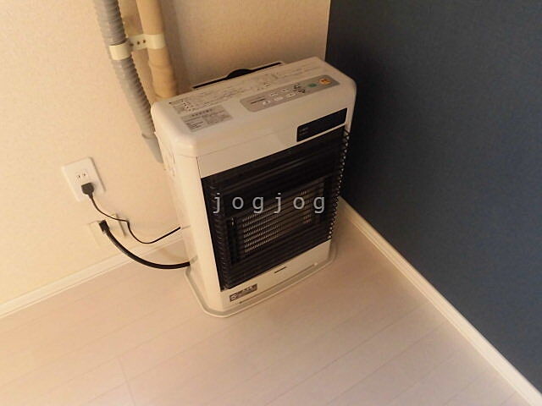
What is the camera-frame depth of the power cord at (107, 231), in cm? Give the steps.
Opposite edges: (81, 185), (189, 265)
Real size across the line of sight ≈ 39.0 cm
Size in the image = sqrt((189 - 81)^2 + (265 - 185)^2) = 134 px
Focal length ≈ 380 px
Depth = focal length * real size / size in the image = 380 * 39.0 / 134 = 110.6 cm
